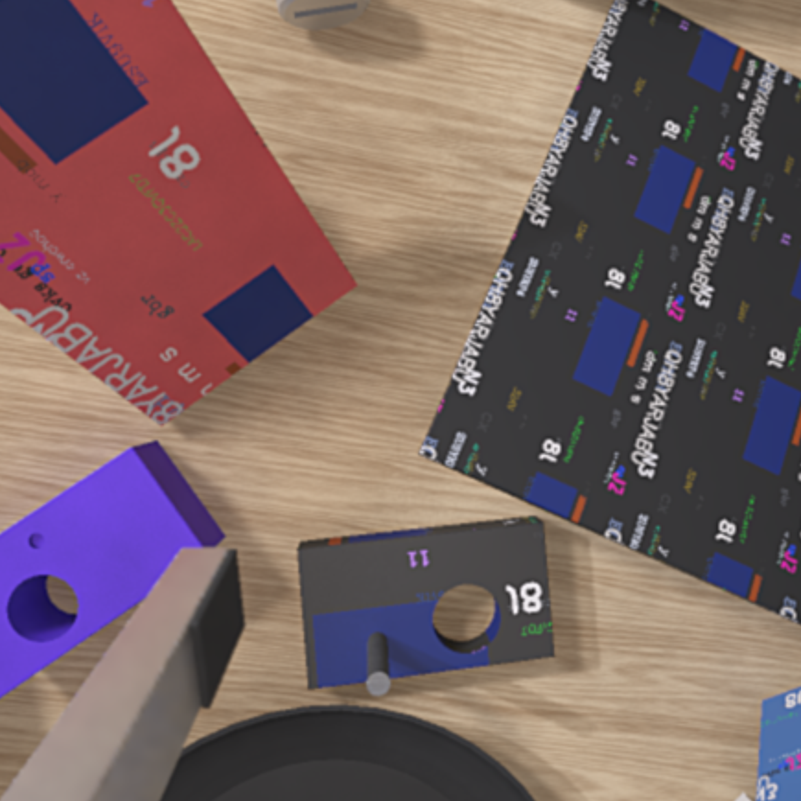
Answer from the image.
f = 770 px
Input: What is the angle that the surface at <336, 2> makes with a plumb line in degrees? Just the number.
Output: 3
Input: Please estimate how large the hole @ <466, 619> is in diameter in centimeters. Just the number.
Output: 2.9
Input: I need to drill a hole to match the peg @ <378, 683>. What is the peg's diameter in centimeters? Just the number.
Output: 0.8
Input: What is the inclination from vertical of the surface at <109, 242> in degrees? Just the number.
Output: 39
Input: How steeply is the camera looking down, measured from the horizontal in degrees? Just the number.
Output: 88
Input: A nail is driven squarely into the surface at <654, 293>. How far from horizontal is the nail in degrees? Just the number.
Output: 77
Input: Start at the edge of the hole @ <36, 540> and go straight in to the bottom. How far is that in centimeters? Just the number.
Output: 0.3
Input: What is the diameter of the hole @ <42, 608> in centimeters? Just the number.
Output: 2.5
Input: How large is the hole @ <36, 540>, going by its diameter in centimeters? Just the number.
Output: 0.6
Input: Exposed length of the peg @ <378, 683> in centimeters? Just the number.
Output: 4.4
